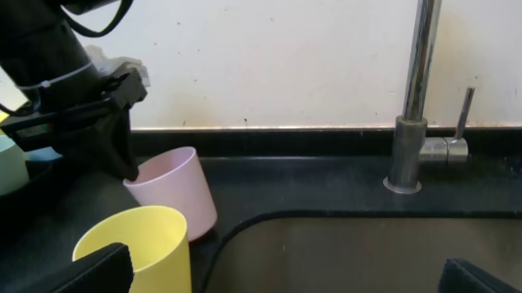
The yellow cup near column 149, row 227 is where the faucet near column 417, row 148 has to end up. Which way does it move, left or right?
Left.
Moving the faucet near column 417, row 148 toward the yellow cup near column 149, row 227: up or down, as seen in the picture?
Down.
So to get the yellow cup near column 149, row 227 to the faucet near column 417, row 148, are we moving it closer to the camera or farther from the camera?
Farther.
